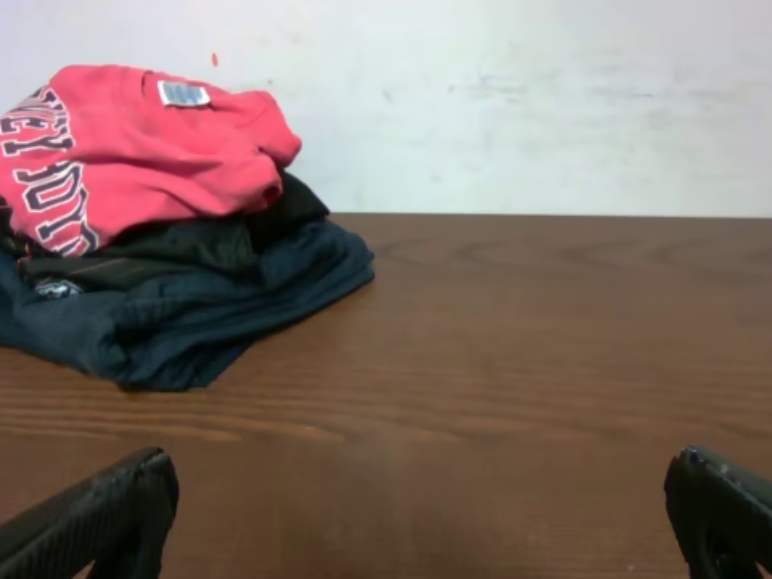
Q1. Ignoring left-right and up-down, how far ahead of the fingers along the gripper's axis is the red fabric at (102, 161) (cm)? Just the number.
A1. 29.4

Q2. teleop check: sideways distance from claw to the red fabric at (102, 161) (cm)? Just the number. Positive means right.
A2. -22.6

